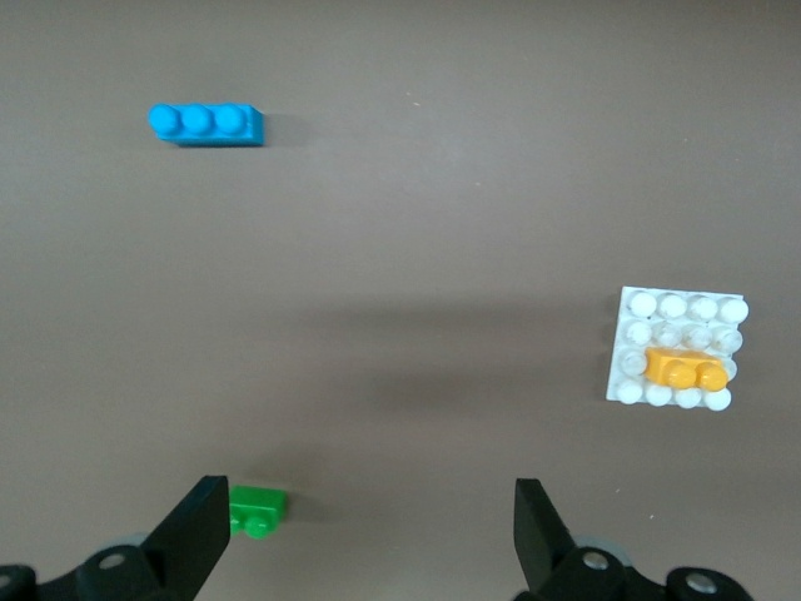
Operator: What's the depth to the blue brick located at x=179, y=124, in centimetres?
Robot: 45.6 centimetres
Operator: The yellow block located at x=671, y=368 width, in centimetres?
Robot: 4.1 centimetres
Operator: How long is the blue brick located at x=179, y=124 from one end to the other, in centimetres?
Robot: 10.2 centimetres
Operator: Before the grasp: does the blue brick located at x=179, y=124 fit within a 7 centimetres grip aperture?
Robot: yep
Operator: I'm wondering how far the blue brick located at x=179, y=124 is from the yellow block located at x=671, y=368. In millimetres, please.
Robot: 542 millimetres
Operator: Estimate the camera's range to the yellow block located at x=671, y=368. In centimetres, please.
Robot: 49.4 centimetres
